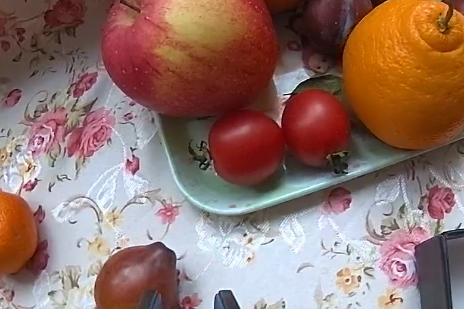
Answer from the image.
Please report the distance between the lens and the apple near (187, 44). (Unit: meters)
about 0.159 meters

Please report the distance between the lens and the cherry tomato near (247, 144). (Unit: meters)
about 0.187 meters

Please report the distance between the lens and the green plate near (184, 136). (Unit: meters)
about 0.220 meters

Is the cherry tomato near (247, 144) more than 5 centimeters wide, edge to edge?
no

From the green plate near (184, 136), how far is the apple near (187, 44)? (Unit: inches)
about 2.6 inches

